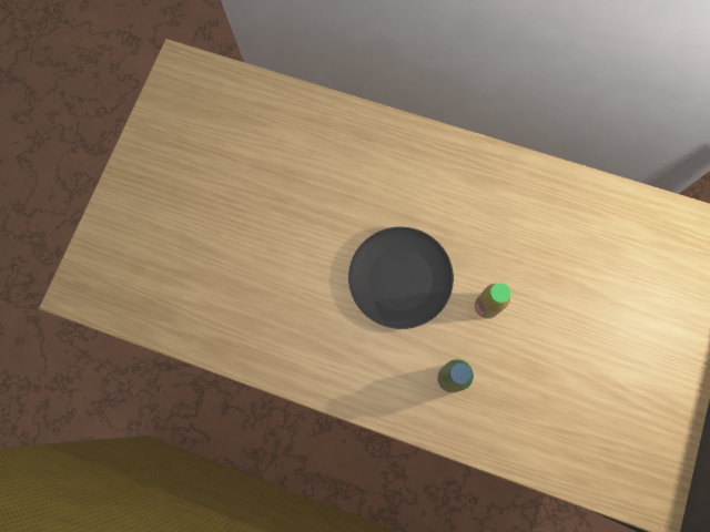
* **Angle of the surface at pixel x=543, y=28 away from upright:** 0°
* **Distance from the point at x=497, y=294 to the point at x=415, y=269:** 17.6 centimeters
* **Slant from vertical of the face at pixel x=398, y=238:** 66°
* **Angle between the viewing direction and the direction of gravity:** 14°
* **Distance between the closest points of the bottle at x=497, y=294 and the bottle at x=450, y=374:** 9.1 centimeters
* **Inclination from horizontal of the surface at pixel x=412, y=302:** 1°
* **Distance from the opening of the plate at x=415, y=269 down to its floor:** 1.7 centimeters
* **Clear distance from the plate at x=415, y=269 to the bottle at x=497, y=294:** 4.3 centimeters
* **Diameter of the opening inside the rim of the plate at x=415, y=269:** 17.3 centimeters
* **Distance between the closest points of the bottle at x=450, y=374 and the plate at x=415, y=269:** 7.4 centimeters
